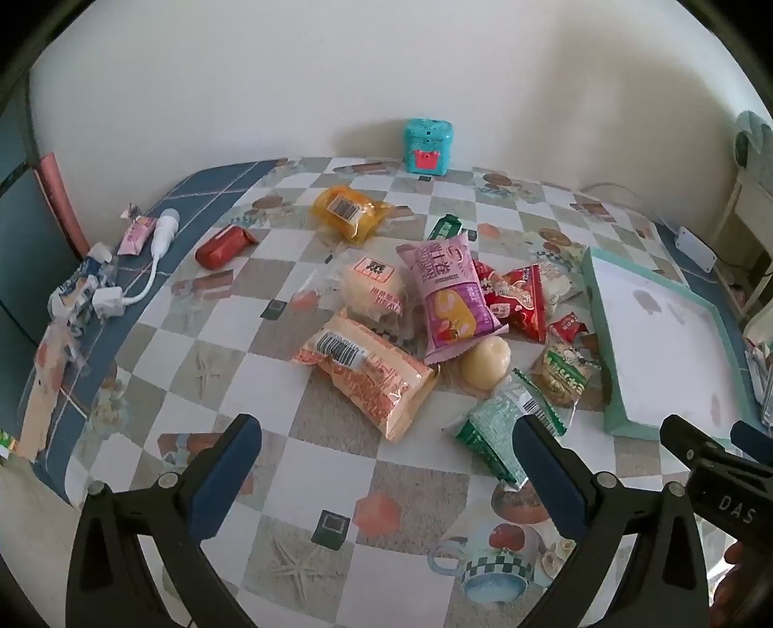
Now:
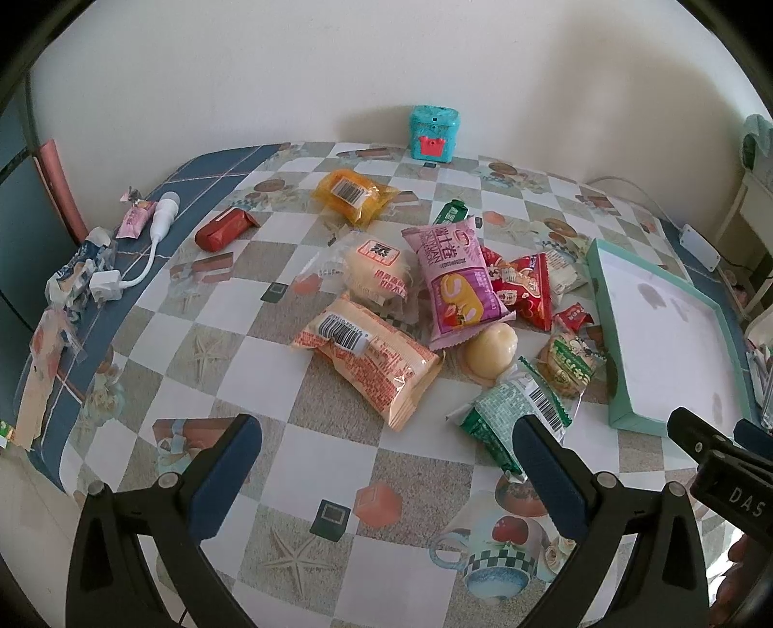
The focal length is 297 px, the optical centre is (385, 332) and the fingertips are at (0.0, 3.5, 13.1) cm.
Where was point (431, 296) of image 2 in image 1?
[425, 311]
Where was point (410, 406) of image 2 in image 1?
[406, 419]
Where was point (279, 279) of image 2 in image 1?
[279, 297]
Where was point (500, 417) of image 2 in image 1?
[494, 428]
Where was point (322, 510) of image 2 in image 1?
[322, 520]
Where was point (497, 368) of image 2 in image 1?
[491, 381]
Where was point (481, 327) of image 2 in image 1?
[475, 341]
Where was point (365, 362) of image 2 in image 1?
[362, 378]
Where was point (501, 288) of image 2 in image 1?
[494, 301]
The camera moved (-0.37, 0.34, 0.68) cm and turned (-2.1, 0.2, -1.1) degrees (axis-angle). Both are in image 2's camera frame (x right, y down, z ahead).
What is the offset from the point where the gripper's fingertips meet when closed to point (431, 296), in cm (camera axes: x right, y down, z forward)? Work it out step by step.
Match in image 1: (425, 311)
Lens distortion: small
Corrected for the turn = (425, 311) rotated by (2.1, -0.2, 1.1) degrees = (425, 301)
Disparity in x = 425 - 431 = -6 px, too small to triangulate
Depth: about 21.7 cm
Right of the camera = (x - centre x) * depth / focal length = (431 - 385) * 21.7 / 297 = 3.4 cm
Down from the camera = (y - centre y) * depth / focal length = (296 - 332) * 21.7 / 297 = -2.6 cm
From the fingertips = (right, down, depth) - fingertips = (3.4, -2.6, 21.7) - (0.0, 3.5, 13.1) = (3.4, -6.1, 8.6) cm
Between the fingers? no
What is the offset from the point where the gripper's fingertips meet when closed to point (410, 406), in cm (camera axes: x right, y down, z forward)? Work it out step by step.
Match in image 1: (406, 419)
Lens distortion: small
Corrected for the turn = (406, 419) rotated by (2.1, -0.2, 1.1) degrees = (403, 408)
Disparity in x = 403 - 410 = -7 px, too small to triangulate
Depth: about 19.0 cm
Right of the camera: about 1.6 cm
Down from the camera: about 4.9 cm
From the fingertips = (right, down, depth) - fingertips = (1.6, 4.9, 19.0) - (0.0, 3.5, 13.1) = (1.6, 1.4, 5.9) cm
Between the fingers? no
